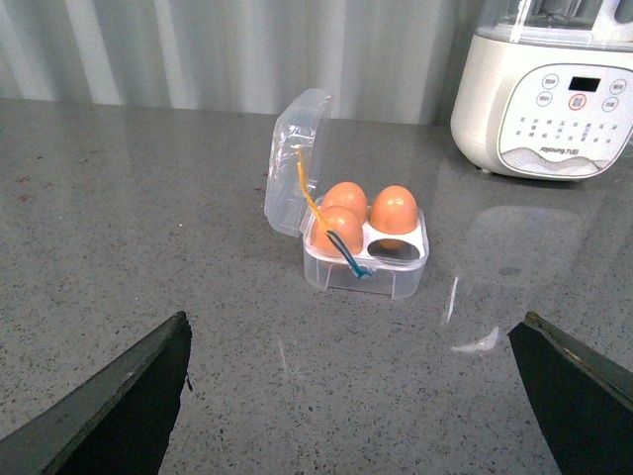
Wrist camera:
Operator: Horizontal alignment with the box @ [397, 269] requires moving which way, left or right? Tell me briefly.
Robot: Confirmed: right.
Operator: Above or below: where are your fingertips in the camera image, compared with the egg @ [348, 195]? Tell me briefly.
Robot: The fingertips appear below the egg @ [348, 195] in the camera image.
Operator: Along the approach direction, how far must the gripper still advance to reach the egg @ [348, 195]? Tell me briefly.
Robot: Approximately 23 centimeters.
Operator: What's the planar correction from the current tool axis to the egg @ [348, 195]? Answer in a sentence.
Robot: It's 2 centimeters right and 6 centimeters down in the gripper's frame.
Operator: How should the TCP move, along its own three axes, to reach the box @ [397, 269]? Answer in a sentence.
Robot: The fingertips will meet the box @ [397, 269] after a gripper-frame move of 5 centimeters right, 9 centimeters down and 17 centimeters forward.
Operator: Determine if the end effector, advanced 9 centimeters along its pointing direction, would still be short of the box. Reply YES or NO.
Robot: YES
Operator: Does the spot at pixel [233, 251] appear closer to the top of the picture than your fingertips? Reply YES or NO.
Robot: YES.
